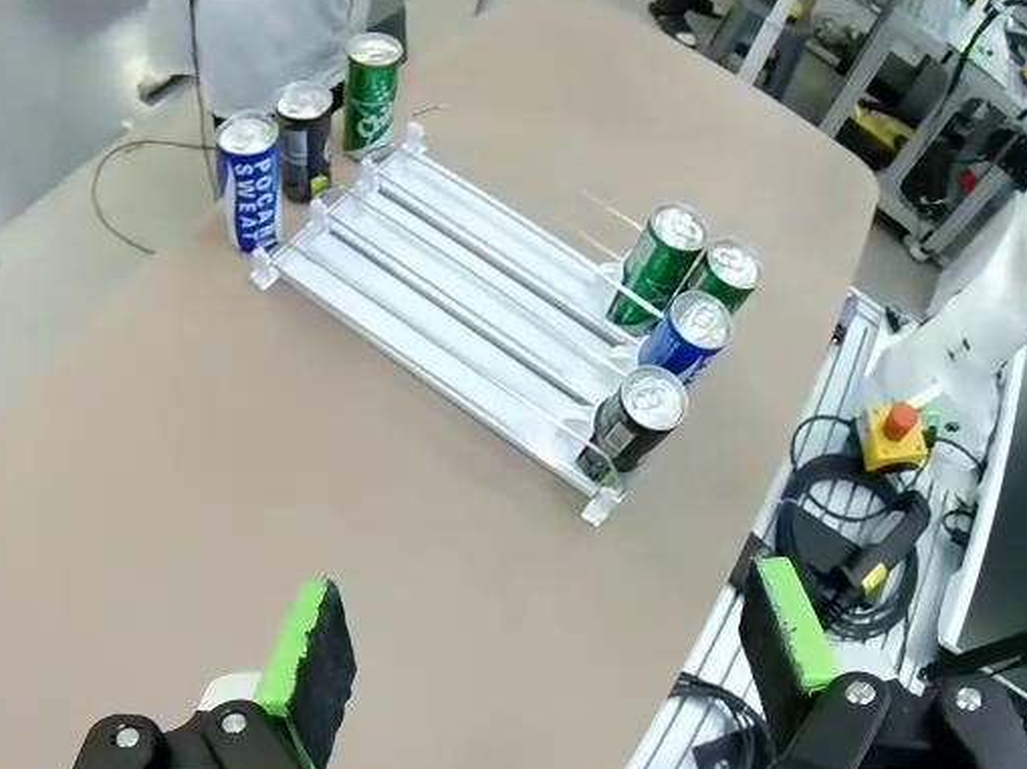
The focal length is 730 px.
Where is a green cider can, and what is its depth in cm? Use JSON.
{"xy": [376, 53], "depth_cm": 63.5}
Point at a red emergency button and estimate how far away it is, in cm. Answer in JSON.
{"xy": [904, 416], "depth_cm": 77.5}
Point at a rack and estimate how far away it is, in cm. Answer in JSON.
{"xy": [493, 309], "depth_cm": 67.0}
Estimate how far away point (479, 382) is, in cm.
63.0
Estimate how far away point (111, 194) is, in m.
1.76
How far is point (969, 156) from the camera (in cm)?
212.3
